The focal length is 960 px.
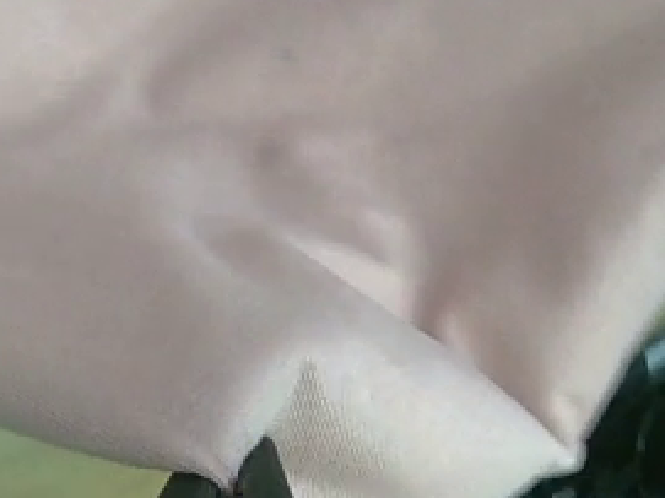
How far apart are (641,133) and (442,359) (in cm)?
7.5

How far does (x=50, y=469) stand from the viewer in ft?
0.966

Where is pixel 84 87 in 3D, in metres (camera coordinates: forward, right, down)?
(0.259, -0.067, -0.043)

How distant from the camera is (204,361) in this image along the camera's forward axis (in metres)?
0.149

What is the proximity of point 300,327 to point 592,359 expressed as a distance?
7.3 cm

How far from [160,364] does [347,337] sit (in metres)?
0.031

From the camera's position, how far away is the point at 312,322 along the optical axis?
0.158m

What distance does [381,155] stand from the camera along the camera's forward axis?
0.241m

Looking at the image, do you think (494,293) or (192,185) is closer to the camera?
(494,293)

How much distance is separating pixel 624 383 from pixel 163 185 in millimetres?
345

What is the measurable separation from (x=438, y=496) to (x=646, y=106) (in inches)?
3.96

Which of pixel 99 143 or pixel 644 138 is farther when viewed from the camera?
pixel 99 143

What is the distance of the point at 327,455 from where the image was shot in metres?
0.154

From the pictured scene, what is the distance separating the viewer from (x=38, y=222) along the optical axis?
21.7 centimetres

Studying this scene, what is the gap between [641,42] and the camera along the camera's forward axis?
0.737 ft

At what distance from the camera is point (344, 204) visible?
0.233m

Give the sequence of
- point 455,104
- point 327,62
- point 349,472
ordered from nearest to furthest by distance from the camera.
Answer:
point 349,472 → point 455,104 → point 327,62

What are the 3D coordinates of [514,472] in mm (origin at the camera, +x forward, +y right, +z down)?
(177, 33, 41)

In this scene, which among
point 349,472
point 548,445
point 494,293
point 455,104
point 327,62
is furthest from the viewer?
point 327,62

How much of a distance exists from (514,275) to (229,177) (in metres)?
0.078

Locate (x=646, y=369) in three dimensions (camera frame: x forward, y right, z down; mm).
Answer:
(526, 169, 66)

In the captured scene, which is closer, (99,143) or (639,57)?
(639,57)

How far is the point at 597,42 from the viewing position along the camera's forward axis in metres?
0.230
